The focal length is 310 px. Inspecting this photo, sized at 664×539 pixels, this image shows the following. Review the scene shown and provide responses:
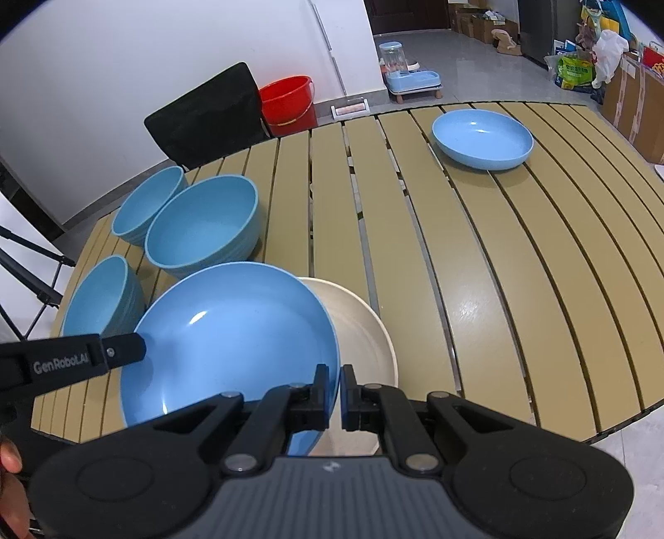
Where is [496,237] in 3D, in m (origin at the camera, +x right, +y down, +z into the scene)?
(0.167, -0.065, 0.287)

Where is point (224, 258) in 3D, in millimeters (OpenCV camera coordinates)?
(-111, -41, 293)

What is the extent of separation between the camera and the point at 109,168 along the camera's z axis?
165.9cm

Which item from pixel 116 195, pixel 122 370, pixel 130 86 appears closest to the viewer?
pixel 122 370

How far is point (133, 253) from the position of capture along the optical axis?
457 mm

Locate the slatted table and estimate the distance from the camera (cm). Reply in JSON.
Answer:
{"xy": [519, 290], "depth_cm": 25.2}

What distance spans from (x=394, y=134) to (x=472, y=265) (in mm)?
269

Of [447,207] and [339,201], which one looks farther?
[339,201]

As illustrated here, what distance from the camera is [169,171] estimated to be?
0.430 m

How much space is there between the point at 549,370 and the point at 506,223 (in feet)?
0.542

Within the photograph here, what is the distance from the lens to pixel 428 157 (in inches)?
14.78

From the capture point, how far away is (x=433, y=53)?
6.228 feet

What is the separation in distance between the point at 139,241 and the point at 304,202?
25.2 cm

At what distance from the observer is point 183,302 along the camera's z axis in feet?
0.585

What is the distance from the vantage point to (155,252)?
32.3 cm

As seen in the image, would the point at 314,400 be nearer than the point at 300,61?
Yes

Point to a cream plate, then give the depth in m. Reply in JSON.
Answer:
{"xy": [365, 344], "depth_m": 0.253}

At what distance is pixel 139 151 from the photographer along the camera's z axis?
160.2 centimetres

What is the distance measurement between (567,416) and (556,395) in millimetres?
21
